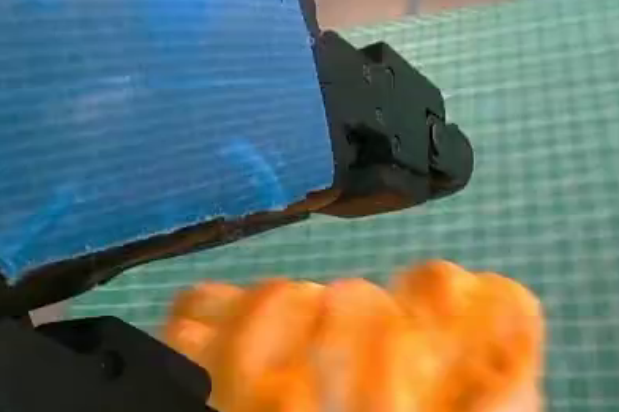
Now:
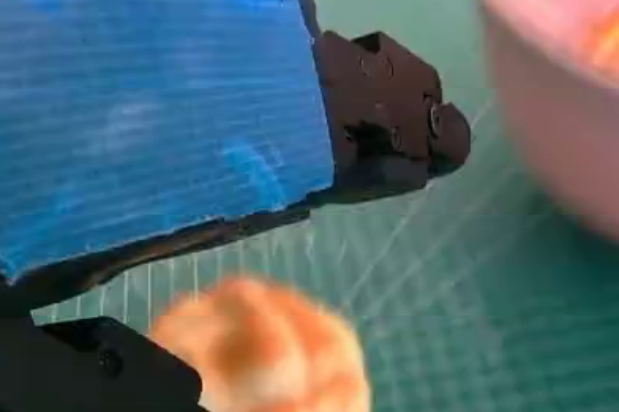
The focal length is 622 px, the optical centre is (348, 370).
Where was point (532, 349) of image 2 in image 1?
out of view
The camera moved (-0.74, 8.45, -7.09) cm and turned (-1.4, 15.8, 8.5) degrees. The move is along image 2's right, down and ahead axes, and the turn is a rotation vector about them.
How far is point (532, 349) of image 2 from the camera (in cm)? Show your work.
Same point in image 1: out of view, so can't triangulate
Estimated depth ≈ 21.3 cm
